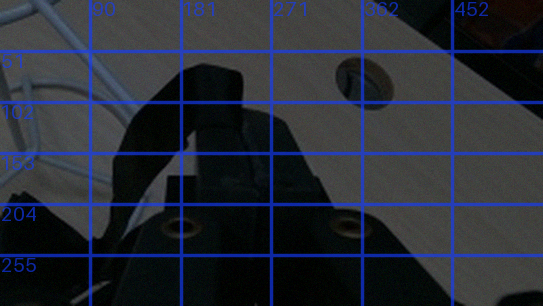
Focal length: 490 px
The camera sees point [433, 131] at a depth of 408 mm.
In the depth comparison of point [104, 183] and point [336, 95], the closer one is point [104, 183].
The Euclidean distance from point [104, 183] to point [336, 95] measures 193 mm.
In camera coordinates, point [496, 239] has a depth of 384 mm.
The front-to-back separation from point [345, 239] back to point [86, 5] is 287 mm.
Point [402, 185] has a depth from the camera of 378 mm.
